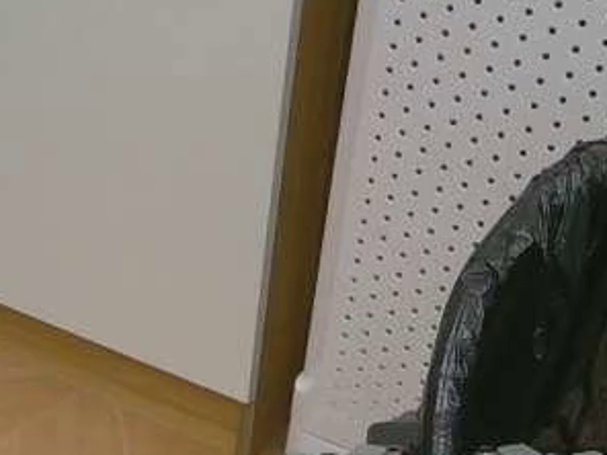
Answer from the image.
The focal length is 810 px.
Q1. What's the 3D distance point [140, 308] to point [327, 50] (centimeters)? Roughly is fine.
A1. 30 cm.

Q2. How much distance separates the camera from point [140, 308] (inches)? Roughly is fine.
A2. 30 in.

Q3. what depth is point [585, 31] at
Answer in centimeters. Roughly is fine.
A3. 48 cm.

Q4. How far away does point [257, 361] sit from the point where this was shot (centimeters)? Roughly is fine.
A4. 72 cm.

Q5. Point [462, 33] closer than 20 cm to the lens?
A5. No.

